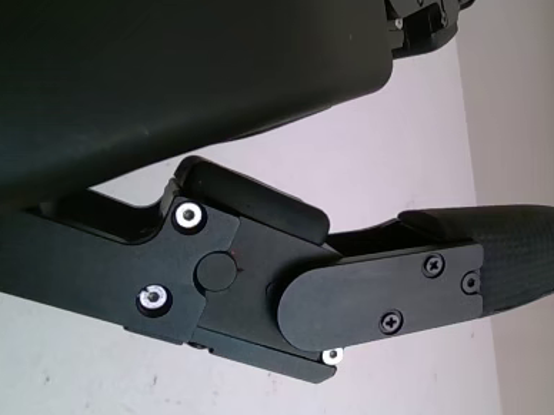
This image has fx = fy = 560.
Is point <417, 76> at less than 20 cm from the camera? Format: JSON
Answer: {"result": false}
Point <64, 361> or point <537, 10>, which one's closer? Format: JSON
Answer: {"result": "point <64, 361>"}
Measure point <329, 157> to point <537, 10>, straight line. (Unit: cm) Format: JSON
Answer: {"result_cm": 17.5}
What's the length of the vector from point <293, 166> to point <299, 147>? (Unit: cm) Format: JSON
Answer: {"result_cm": 0.8}
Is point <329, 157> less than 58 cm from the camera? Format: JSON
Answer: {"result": true}
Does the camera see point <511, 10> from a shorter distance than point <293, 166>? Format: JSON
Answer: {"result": false}
